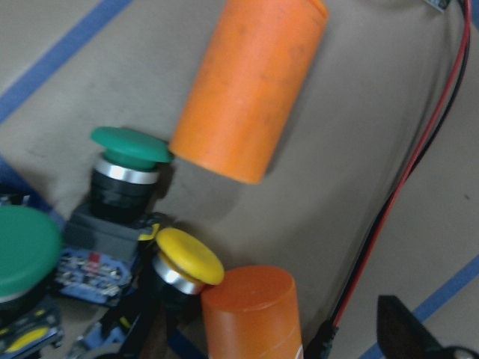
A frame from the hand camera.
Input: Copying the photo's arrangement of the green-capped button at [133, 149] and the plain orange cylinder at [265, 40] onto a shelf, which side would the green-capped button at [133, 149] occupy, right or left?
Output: Left.
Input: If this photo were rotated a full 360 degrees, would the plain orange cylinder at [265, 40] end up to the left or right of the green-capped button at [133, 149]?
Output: Right.
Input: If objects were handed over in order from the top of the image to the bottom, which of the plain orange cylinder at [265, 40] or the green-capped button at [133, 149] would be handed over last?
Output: The green-capped button.
